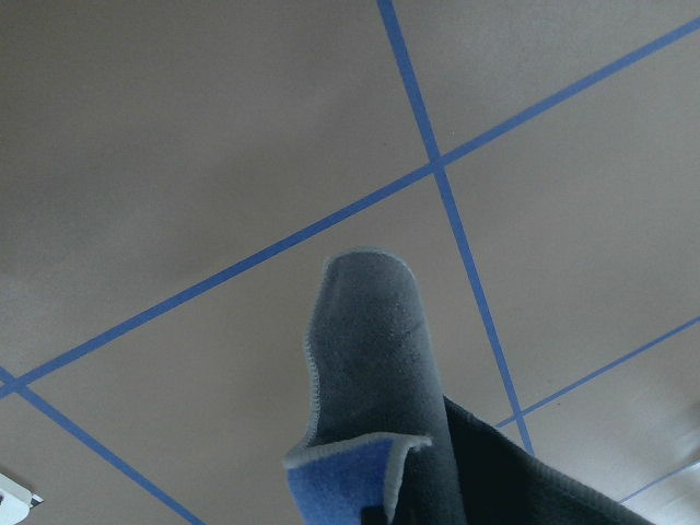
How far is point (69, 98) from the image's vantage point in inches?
12.82

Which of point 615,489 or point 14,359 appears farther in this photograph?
point 615,489

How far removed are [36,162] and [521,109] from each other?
1.212 ft

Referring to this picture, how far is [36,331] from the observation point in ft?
1.325

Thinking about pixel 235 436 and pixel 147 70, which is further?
pixel 235 436

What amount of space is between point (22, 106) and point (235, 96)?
0.133m

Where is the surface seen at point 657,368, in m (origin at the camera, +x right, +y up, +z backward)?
(0.428, -0.143, -0.707)

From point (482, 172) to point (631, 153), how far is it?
16.0cm

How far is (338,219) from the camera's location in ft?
1.416

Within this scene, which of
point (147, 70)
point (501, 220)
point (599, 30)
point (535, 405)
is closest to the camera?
point (147, 70)

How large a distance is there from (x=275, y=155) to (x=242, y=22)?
9.4 cm

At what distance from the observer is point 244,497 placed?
1.927 feet

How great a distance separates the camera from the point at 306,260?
0.444 metres

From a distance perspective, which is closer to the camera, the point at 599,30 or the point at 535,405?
the point at 599,30

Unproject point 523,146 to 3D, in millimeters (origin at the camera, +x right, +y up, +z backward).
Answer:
(152, 105, -447)

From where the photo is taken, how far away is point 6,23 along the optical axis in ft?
0.970

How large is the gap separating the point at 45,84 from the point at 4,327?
0.638 feet

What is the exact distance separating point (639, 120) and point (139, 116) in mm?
431

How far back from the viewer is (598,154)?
1.566 feet

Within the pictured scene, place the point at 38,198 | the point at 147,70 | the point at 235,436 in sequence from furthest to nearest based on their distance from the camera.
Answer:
1. the point at 235,436
2. the point at 38,198
3. the point at 147,70

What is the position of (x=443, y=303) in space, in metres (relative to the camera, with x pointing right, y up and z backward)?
(0.095, -0.039, -0.520)

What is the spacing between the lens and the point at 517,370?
615 mm

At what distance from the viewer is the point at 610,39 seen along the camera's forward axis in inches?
16.46
